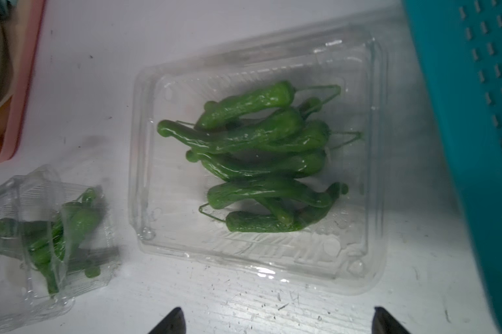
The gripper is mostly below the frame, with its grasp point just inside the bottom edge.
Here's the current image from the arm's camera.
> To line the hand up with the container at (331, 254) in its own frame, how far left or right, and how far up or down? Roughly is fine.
right by 4 centimetres and down by 3 centimetres
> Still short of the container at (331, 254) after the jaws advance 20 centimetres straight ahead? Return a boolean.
false
